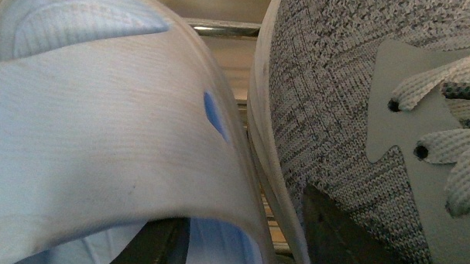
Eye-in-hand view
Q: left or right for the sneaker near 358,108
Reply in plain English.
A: I'm going with right.
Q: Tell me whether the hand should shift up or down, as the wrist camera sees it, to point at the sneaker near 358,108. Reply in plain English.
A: Needs to go up.
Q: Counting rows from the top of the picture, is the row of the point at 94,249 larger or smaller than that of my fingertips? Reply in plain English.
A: The row number is larger for the point at 94,249.
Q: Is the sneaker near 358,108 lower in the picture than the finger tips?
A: No.
